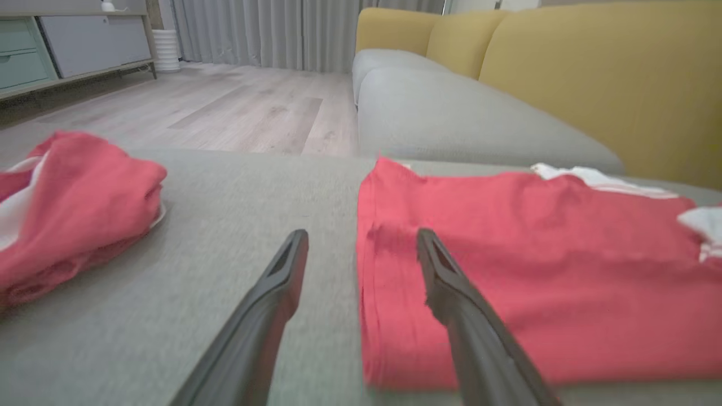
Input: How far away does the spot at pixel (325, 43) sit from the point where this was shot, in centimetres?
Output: 307.5 centimetres
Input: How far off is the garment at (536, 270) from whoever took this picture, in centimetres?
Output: 18.7 centimetres
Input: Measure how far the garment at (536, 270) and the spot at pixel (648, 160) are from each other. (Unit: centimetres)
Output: 67.7 centimetres
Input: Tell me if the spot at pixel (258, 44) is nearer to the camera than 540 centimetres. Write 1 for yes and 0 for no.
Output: 1
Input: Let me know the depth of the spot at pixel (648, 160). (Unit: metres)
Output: 0.587 metres
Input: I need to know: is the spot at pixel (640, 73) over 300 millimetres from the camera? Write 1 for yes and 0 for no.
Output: 1
